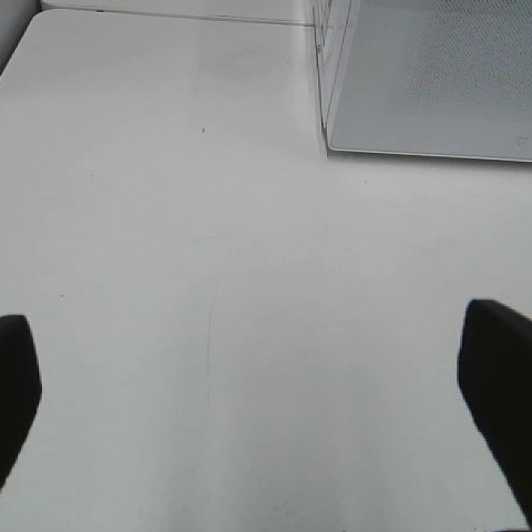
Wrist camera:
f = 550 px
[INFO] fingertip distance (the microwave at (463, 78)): 0.423 m
